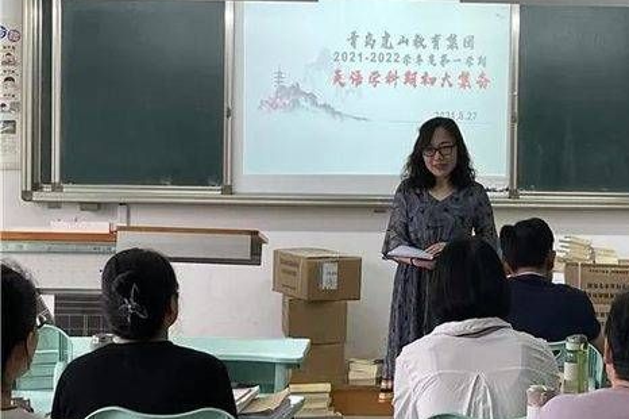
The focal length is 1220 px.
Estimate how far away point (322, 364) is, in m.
6.24
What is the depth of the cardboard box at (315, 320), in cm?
620.7
